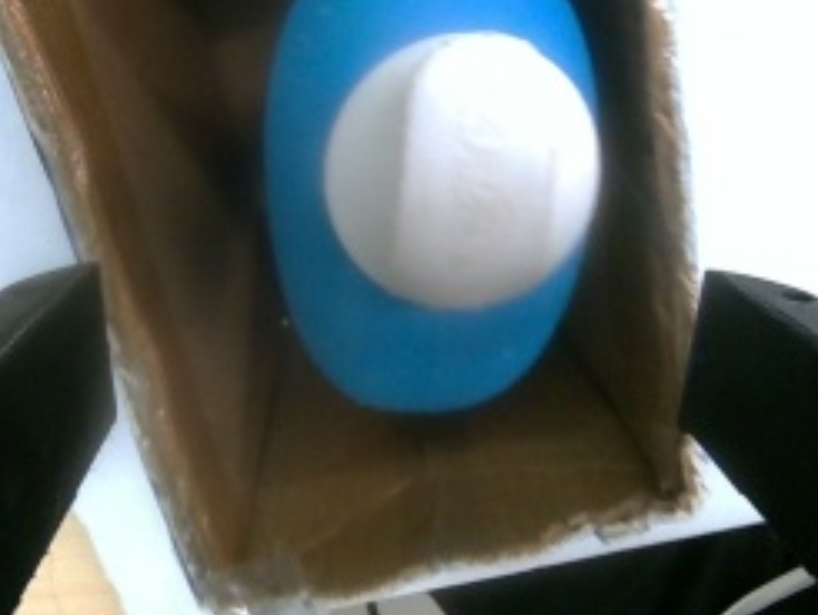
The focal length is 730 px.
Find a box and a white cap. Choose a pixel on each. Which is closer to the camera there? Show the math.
Box: at (332, 499), depth ≈ 16.7 cm
White cap: at (462, 142), depth ≈ 8.0 cm
Comparison: 8.0 < 16.7
Closer: white cap
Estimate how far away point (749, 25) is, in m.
0.256
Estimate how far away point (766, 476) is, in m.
0.084
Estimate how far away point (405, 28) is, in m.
0.096
